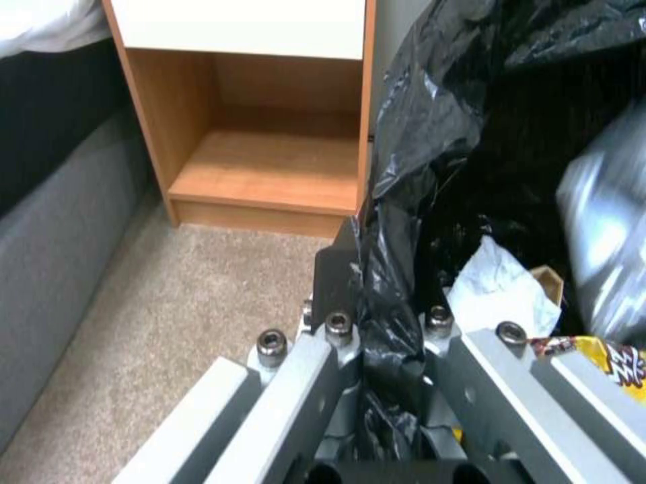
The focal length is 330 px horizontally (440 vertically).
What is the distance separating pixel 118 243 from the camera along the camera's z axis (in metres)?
0.61

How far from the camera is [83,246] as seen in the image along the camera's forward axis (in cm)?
51.0

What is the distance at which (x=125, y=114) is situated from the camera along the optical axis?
23.18 inches

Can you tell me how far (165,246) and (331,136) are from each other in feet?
1.27

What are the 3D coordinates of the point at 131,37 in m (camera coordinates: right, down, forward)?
(-0.283, -0.233, 0.479)

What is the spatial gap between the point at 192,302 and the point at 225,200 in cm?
15.6

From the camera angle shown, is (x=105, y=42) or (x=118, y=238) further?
(x=118, y=238)

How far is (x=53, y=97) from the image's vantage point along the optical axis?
42.7 cm

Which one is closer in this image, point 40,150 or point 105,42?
point 40,150

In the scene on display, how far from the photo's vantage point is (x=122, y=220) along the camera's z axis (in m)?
0.61

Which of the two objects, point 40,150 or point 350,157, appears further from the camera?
point 350,157

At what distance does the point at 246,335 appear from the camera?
510mm

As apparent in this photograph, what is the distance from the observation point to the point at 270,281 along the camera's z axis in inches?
22.66

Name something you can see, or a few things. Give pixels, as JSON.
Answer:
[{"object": "white tissue", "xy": [497, 288]}, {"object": "yellow wrapper", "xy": [606, 359]}]

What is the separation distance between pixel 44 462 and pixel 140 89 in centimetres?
40.9

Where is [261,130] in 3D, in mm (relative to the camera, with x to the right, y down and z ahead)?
(-141, -200, 754)

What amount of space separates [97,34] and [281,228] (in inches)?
14.40

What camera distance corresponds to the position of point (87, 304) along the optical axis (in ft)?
1.75
